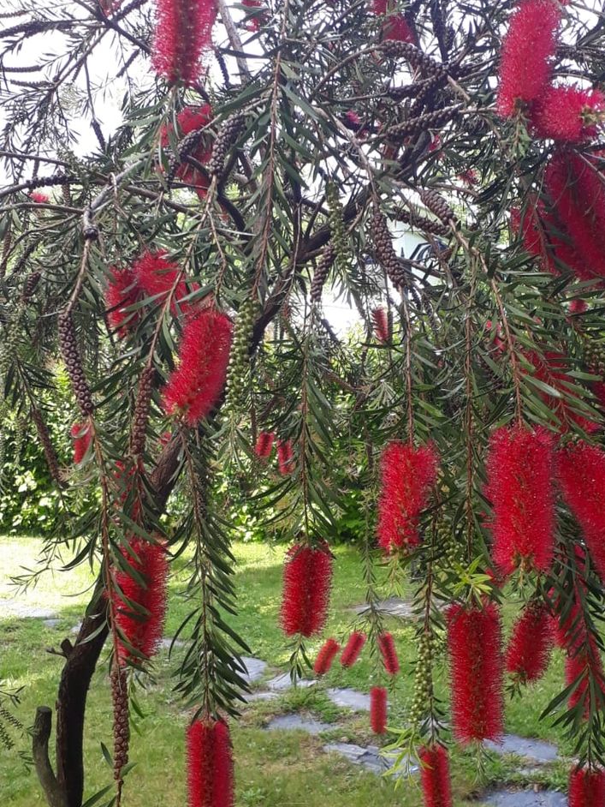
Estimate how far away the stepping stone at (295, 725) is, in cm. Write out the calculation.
Edge pixels: (269, 721), (332, 728)
Actual size ≈ 32.6 cm
Size in the image = √((332 − 269)² + (728 − 721)²) = 63 px
Focal length ≈ 840 px
Depth = focal length × actual size / size in the image = 840 × 32.6 / 63 = 434.7 cm
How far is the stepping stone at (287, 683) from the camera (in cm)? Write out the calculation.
Edge pixels: (267, 687), (316, 680)
Actual size ≈ 28.7 cm
Size in the image = √((316 − 267)² + (687 − 680)²) = 49 px
Depth = focal length × actual size / size in the image = 840 × 28.7 / 49 = 492.0 cm
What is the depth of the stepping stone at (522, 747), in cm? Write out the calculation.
Edge pixels: (487, 742), (557, 759)
Actual size ≈ 33.7 cm
Size in the image = √((557 − 487)² + (759 − 742)²) = 72 px
Depth = focal length × actual size / size in the image = 840 × 33.7 / 72 = 393.2 cm
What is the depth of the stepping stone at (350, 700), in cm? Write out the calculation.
Edge pixels: (327, 692), (369, 705)
Actual size ≈ 24.8 cm
Size in the image = √((369 − 327)² + (705 − 692)²) = 44 px
Depth = focal length × actual size / size in the image = 840 × 24.8 / 44 = 473.5 cm
